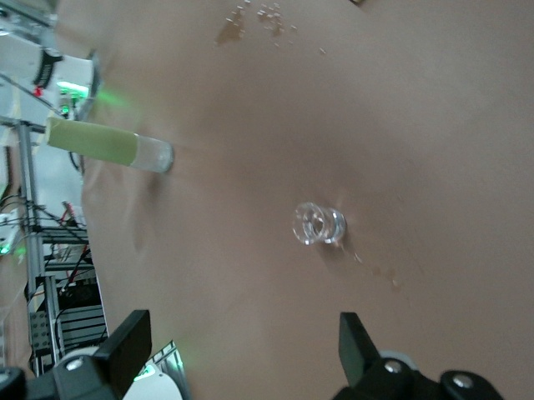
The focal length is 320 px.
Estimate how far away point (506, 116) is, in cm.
32.7
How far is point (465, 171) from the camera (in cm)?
34.5
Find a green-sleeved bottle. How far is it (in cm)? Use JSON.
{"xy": [103, 143], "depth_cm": 60.9}
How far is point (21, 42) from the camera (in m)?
0.925
